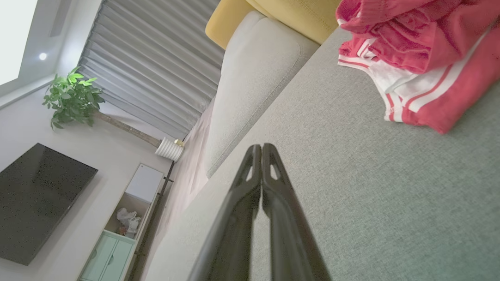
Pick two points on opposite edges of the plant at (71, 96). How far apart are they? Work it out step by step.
Physical size ≈ 67.5 cm
Endpoints: (64, 77), (82, 123)
Size in pixels = √((82 − 64)² + (123 − 77)²) = 49 px
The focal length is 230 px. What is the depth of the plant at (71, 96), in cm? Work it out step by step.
Depth = focal length × physical size ÷ size in pixels = 230 × 67.5 ÷ 49 = 316.8 cm
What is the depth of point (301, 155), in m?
0.274
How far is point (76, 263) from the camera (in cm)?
203.5
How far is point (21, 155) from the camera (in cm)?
234.1
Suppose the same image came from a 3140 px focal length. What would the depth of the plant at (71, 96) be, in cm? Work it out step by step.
Depth = focal length × physical size ÷ size in pixels = 3140 × 67.5 ÷ 49 = 4325.5 cm
